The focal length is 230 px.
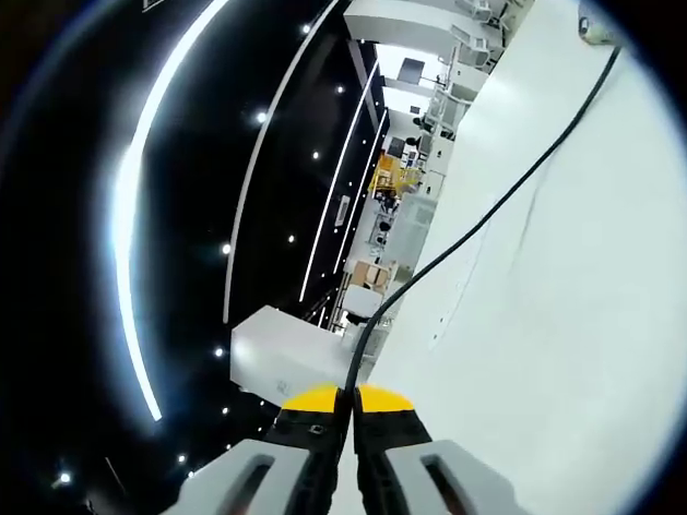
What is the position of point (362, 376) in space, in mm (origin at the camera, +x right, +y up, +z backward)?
(232, -1501, -2619)

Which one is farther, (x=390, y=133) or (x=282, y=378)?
(x=390, y=133)

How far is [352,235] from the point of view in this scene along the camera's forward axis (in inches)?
186.21

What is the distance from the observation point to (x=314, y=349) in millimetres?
2983

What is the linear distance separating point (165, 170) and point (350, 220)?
11.644ft

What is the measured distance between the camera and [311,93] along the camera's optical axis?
3170 mm

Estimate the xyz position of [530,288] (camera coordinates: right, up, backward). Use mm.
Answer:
(181, -26, -168)

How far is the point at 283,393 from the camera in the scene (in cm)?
275.2

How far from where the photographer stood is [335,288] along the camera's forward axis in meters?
4.889

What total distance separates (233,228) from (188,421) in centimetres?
315.5

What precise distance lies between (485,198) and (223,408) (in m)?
4.563

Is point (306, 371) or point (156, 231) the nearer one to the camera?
point (156, 231)

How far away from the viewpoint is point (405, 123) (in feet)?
15.430

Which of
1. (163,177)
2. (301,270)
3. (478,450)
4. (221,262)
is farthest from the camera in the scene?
(301,270)

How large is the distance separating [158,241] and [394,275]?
8.189ft

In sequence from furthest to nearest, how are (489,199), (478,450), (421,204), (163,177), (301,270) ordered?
(301,270) → (163,177) → (421,204) → (489,199) → (478,450)

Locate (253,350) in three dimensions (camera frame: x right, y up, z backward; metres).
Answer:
(-1.222, -1.248, -2.773)

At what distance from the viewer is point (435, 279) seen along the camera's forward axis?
56.7 centimetres

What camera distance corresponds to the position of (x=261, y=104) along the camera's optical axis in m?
2.362

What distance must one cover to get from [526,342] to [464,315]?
16.5cm

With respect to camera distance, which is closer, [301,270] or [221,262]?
[221,262]

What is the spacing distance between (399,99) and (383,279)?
4531mm

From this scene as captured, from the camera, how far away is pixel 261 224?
10.936ft
